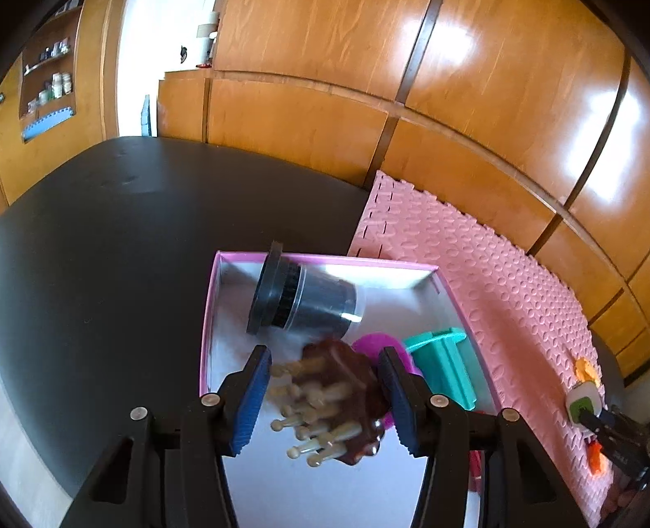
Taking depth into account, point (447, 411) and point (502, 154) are 44.9 cm apart.
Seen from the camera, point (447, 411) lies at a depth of 6.6 cm.
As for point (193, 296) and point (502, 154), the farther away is point (502, 154).
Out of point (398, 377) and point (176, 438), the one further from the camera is point (398, 377).
